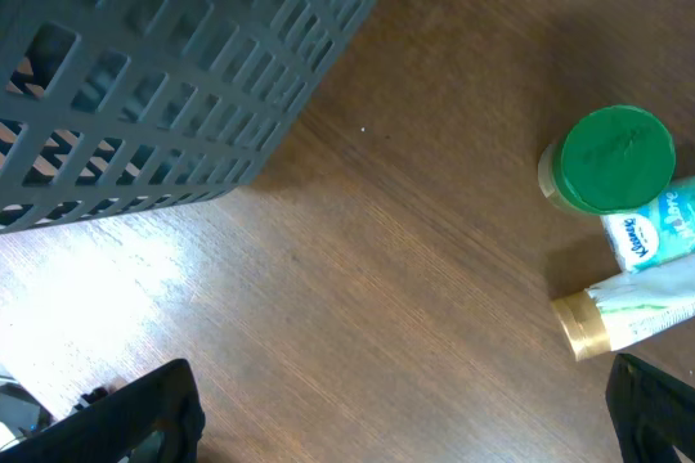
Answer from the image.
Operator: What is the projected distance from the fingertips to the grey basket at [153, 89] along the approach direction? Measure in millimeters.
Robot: 126
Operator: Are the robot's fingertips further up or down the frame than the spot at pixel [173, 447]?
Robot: up
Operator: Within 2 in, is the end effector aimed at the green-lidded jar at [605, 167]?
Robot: no
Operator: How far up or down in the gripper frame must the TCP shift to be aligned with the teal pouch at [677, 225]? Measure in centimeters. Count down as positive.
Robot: 5
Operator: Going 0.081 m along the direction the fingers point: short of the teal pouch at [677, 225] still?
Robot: yes
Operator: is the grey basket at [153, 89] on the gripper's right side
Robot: no
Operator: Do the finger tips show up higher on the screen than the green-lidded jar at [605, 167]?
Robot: no
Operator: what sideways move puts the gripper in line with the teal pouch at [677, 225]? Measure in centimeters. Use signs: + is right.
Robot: 19
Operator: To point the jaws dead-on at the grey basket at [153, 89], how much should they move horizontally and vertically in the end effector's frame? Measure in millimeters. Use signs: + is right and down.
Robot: (-114, -48)
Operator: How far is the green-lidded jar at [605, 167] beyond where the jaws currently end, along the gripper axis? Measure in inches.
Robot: 7
